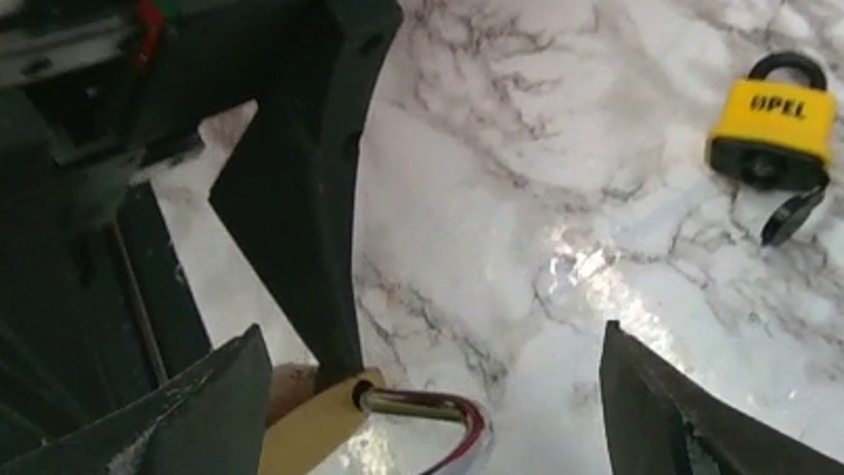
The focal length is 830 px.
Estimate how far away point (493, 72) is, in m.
0.431
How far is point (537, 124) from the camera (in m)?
0.407
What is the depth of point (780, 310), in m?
0.327
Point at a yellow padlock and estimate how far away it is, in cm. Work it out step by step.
Position in the image: (771, 128)
Edge pixels: (739, 80), (822, 195)
Size in the image = √((822 − 739)² + (195 − 80)²) = 142 px
Actual size ≈ 6.1 cm
Depth = focal length × actual size / size in the image = 830 × 6.1 / 142 = 35.7 cm
